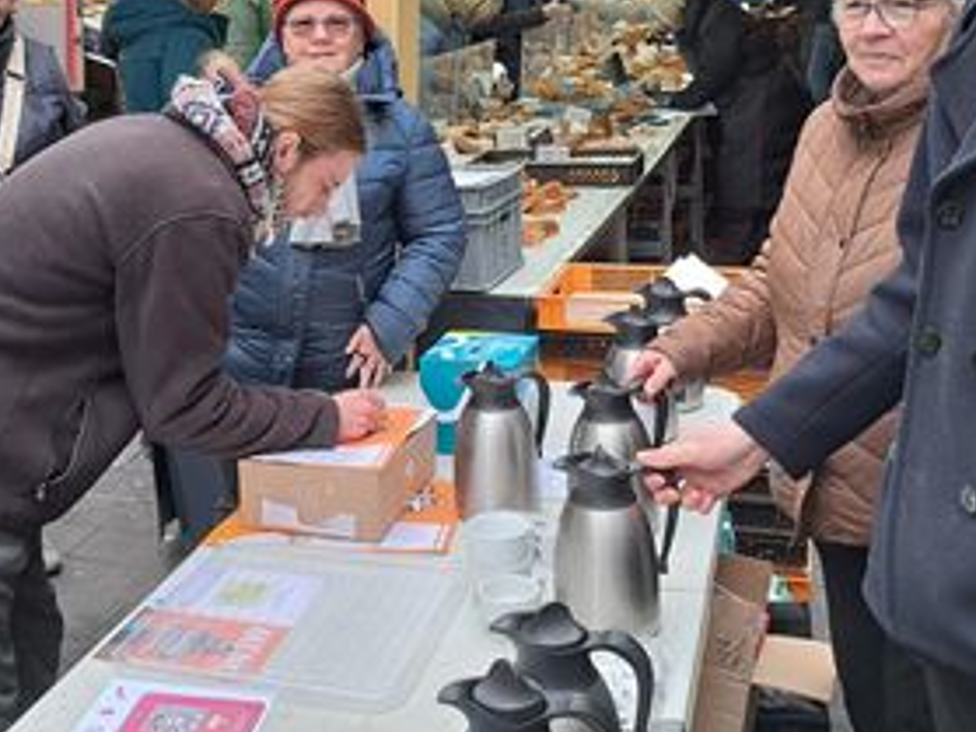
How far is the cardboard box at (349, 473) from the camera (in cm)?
248.0
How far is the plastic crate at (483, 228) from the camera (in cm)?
432.0
